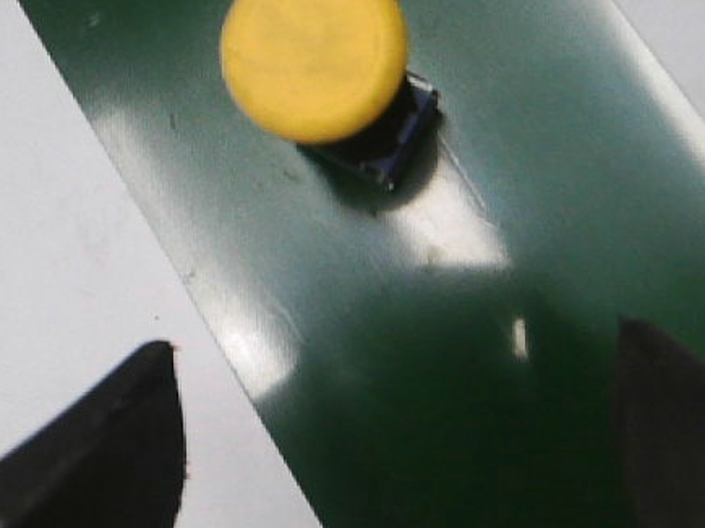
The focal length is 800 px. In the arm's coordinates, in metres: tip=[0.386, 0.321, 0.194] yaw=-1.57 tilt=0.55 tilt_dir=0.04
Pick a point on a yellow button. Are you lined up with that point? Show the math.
Yellow button: pixel (313, 33)
Spot straight below the gripper: (416, 364)
Offset right in the image ≈ -0.018 m
Offset up in the image ≈ 0.067 m
Image right, in the arm's axes = (cos(yaw), sin(yaw)) = (cos(-1.57), sin(-1.57)) = (0.001, -1.000)
Image up, in the arm's axes = (-sin(yaw), cos(yaw)) = (1.000, 0.001)
Move = offset right · image right + offset up · image up = -0.018 · (0.001, -1.000) + 0.067 · (1.000, 0.001) = (0.067, 0.018) m
Goal = tip + move = (0.386, 0.321) + (0.067, 0.018) = (0.453, 0.339) m
Distance to move = √(0.067² + 0.018²) = 0.069 m
Lined up (within 0.02 m)? 0.069 ≥ 0.02, so no
